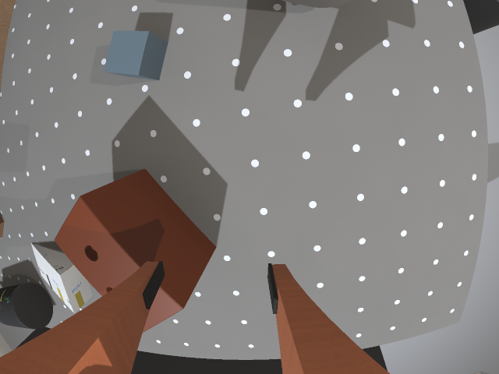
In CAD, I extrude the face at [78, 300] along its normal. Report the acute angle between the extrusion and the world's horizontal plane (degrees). about 0°
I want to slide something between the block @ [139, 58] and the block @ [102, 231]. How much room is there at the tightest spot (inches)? about 2.6 inches
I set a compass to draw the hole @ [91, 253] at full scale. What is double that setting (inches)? about 0.4 inches
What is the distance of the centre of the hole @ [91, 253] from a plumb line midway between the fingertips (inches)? about 3.2 inches
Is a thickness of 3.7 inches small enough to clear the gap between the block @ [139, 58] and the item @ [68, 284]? yes
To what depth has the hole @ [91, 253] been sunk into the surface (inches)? about 0.2 inches
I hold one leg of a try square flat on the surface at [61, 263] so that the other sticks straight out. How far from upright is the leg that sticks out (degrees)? about 90°
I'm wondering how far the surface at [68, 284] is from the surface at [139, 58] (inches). about 8.4 inches
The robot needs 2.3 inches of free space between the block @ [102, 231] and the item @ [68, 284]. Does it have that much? yes
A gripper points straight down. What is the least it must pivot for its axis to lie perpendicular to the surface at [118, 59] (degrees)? about 0°
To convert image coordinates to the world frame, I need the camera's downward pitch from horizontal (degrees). about 73°
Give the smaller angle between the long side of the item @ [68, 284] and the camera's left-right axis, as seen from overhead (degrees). about 1°
